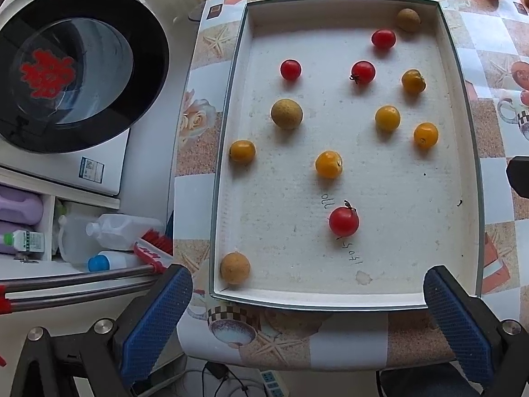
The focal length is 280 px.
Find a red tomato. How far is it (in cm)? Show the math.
Location: (343, 219)
Edges: (333, 231), (355, 210)
Size in pixels = √((355 - 333)² + (231 - 210)²) = 30 px
Actual size ≈ 2.3 cm
Depth = focal length · actual size / size in pixels = 280 · 2.3 / 30 = 21.5 cm
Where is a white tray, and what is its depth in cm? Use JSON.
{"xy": [419, 206], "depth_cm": 22.1}
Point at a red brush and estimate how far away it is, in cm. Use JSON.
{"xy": [153, 247], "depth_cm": 63.2}
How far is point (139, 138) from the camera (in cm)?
90.8
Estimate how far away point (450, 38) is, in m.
0.218
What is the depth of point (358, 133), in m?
0.239
